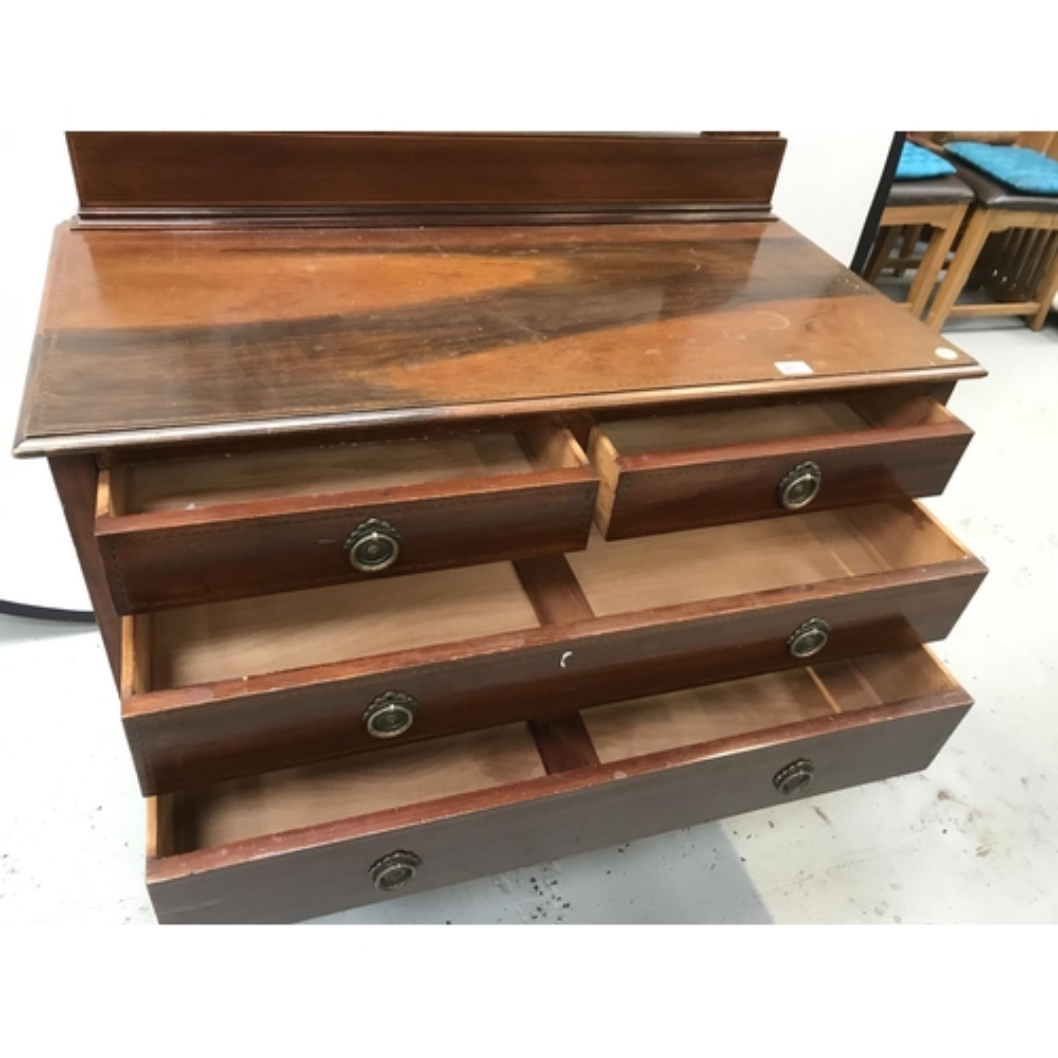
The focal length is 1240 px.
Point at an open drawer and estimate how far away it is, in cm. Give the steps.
Pixel: (527, 640)
Edge pixels: (128, 709), (978, 563)
Size in the image = sqrt((978 - 128)^2 + (709 - 563)^2) = 862 px
True size: about 96.9 cm
Depth = focal length * true size / size in the image = 1240 * 96.9 / 862 = 139.4 cm
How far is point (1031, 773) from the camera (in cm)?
190.4
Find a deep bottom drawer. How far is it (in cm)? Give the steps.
Pixel: (536, 807)
Edge pixels: (149, 877), (968, 699)
Size in the image = sqrt((968 - 149)^2 + (877 - 699)^2) = 838 px
True size: about 94.3 cm
Depth = focal length * true size / size in the image = 1240 * 94.3 / 838 = 139.5 cm
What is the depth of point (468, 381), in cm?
126.4
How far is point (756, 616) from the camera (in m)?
1.380
